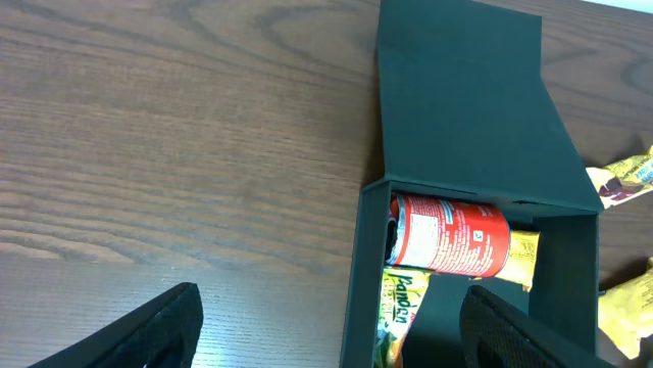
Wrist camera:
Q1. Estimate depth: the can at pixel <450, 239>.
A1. Around 272 mm.

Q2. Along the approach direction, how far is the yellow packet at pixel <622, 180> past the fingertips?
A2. Around 260 mm.

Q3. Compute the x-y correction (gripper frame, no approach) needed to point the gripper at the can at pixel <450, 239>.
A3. Right: 100 mm / down: 88 mm.

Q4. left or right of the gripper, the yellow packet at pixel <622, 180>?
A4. Right.

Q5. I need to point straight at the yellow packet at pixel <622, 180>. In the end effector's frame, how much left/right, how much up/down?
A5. Right: 328 mm / down: 85 mm.

